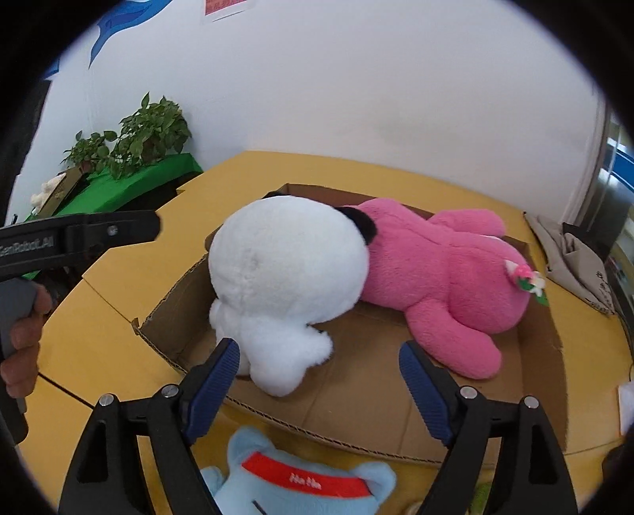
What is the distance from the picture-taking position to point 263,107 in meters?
0.74

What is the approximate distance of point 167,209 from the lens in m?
0.53

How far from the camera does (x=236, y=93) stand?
72.1cm

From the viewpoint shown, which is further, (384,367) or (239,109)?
(239,109)

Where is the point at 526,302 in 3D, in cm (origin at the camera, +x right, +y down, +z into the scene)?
(25.7, 3.4, 21.8)

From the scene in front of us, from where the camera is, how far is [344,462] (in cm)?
17.9

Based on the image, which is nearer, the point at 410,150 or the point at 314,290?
the point at 314,290

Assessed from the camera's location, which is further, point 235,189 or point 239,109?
point 239,109

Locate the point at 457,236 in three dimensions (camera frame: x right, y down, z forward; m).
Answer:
(0.171, -0.047, 0.263)

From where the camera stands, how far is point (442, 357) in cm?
24.8

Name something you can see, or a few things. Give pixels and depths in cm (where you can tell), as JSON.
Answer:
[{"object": "pink plush toy", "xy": [444, 277], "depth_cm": 25.6}, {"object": "light blue plush toy", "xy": [300, 483]}, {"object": "open cardboard box", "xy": [356, 404], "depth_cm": 22.1}, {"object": "white plush panda", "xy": [283, 285], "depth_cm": 19.2}]

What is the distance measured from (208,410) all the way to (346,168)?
2.506 feet

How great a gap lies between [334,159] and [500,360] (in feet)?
2.57

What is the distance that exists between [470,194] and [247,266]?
765 mm

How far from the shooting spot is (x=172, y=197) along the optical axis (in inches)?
40.24

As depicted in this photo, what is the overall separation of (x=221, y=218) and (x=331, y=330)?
353 mm

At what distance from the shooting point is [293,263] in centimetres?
19.0

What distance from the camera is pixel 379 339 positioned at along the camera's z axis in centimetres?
27.8
